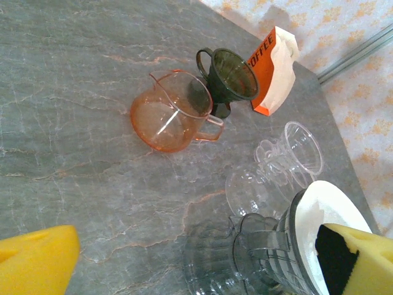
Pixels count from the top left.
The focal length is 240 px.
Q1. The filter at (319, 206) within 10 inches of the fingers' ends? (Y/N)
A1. Y

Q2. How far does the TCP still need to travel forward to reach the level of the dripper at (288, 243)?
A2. About 64 millimeters, forward only.

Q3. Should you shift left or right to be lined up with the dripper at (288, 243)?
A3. Should be right.

